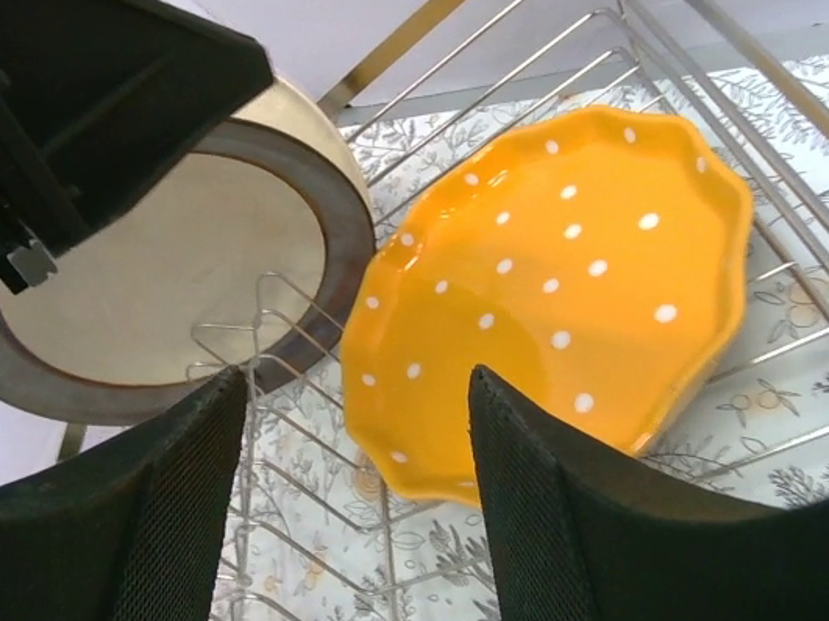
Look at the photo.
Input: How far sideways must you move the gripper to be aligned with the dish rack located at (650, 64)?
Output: 15.4 centimetres right
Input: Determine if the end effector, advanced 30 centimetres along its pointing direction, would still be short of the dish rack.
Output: no
